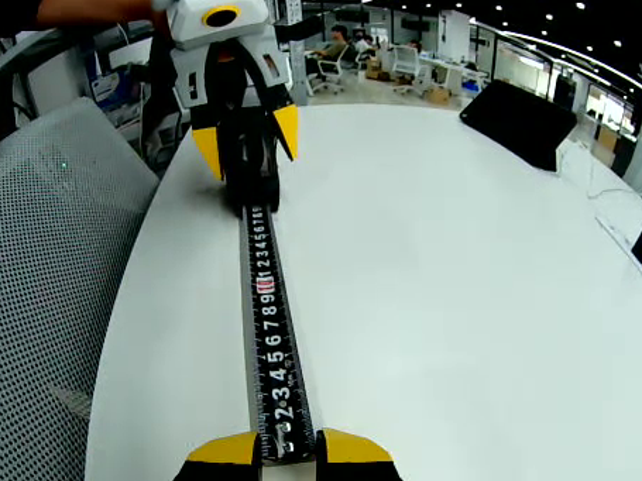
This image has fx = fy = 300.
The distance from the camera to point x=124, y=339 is 15 centimeters.
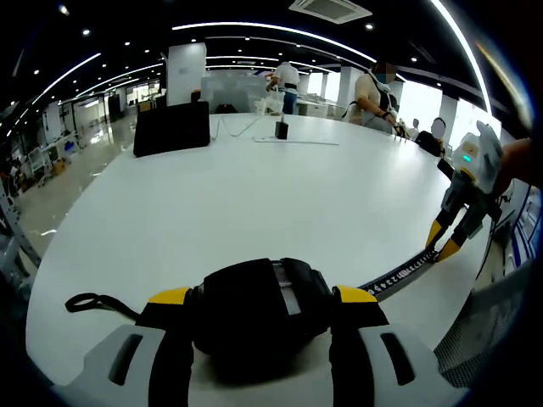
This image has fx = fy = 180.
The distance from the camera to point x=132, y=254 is 17 centimeters.
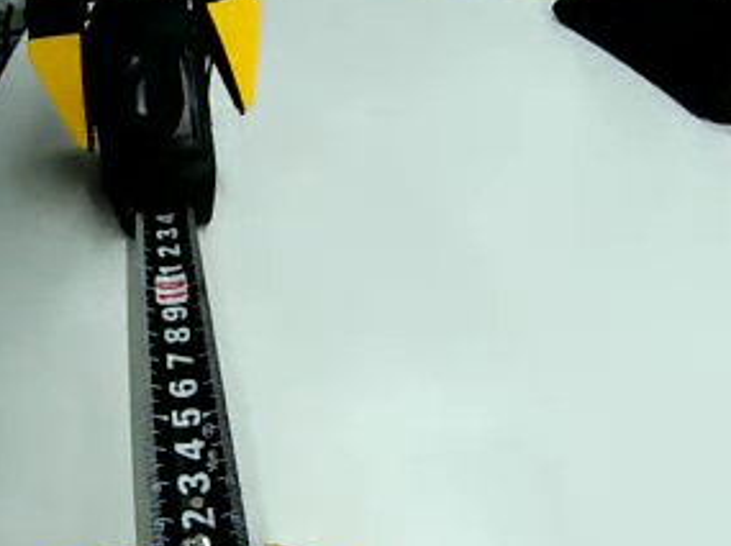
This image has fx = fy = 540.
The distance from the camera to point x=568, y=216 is 25 centimeters.
